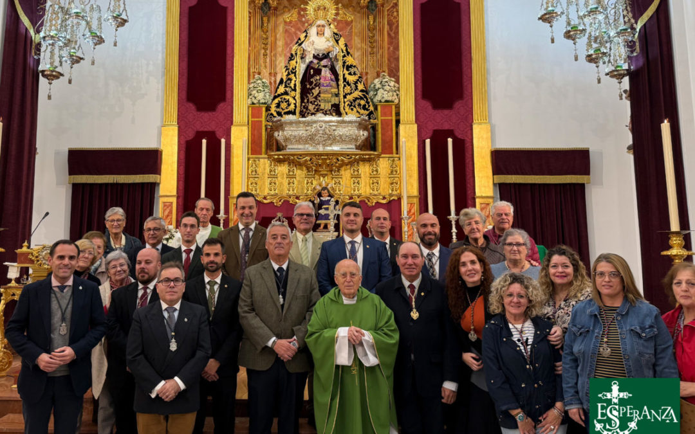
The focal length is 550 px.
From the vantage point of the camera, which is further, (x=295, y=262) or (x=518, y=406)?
(x=295, y=262)

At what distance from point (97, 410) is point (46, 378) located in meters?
0.80

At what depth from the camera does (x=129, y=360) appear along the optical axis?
9.89 ft

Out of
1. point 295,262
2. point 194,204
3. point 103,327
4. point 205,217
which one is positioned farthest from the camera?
point 194,204

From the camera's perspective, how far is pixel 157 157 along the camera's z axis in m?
7.52

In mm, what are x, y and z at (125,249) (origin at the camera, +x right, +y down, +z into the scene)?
(-1791, 259, 4422)

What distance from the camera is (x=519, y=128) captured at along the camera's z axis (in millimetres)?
7711

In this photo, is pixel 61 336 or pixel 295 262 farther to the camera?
pixel 295 262

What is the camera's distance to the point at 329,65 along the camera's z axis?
24.9ft

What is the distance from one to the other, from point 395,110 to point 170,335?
18.0ft

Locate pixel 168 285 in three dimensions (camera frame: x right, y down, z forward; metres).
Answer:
(-1.01, 0.38, 3.09)

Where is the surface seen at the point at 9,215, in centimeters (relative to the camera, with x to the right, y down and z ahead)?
(-374, -2, 608)

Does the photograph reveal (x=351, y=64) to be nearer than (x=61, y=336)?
No

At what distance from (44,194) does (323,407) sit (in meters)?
6.12

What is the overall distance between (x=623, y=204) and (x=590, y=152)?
84 centimetres

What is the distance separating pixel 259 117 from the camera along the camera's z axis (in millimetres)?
7680

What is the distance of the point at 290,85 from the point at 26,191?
3532mm

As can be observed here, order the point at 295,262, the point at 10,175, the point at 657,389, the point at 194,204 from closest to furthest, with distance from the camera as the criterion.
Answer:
the point at 657,389 → the point at 295,262 → the point at 10,175 → the point at 194,204

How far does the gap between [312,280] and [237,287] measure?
1.56 feet

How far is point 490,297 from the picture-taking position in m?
2.90

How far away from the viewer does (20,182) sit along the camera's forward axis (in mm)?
6328

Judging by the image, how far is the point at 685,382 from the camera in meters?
2.54

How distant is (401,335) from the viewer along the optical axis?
324cm
